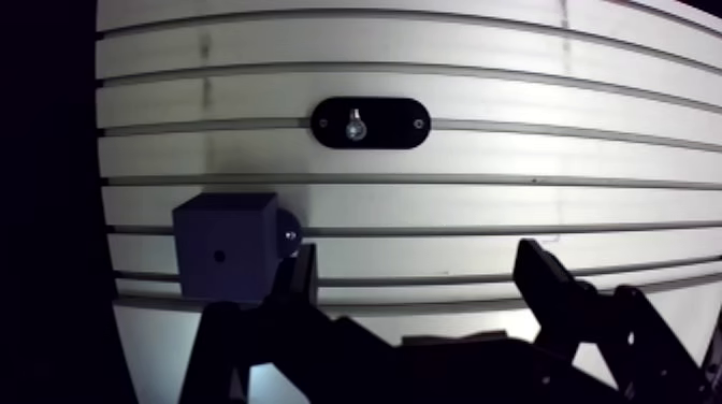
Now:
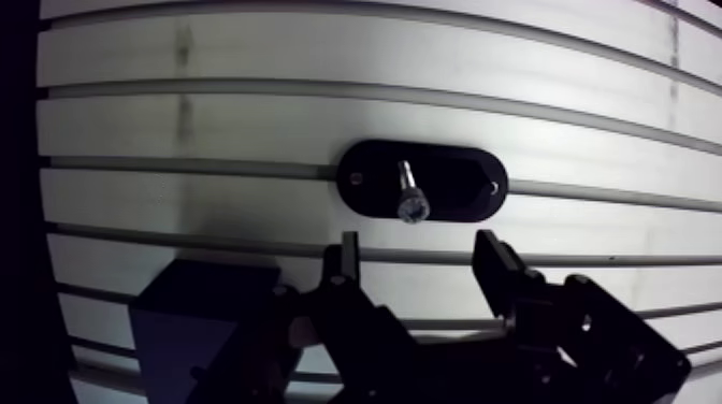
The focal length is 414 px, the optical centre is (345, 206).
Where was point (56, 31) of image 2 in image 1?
[109, 40]
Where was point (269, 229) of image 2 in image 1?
[268, 165]
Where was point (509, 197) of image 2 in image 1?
[437, 131]
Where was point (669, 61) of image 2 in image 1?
[560, 24]
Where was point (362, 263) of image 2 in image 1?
[333, 185]
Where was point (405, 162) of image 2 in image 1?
[355, 109]
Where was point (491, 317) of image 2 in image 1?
[436, 225]
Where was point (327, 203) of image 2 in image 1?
[306, 143]
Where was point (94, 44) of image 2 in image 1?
[139, 47]
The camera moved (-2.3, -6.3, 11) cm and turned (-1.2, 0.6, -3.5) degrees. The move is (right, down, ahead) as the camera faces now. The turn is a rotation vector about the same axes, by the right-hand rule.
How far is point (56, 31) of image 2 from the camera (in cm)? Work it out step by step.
Same point in image 1: (109, 40)
Lens distortion: too large to triangulate
Depth by eye ≈ 21.7 cm
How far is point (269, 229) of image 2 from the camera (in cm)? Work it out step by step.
Same point in image 1: (268, 165)
Lens distortion: small
With the camera's turn undone = (268, 165) rotated by (1.2, -0.6, 3.5) degrees = (266, 151)
Shift in y = 151 − 229 = -78 px
Pixels from centre = 151 − 206 = -55 px
Depth = (focal length × move down − pixels from centre × move ahead) ÷ shift = (414 × (-6.3) − (-55) × 11) ÷ (-78) = (-2608.2 − (-605)) ÷ (-78) = -2003.2 ÷ (-78) = 25.7 cm
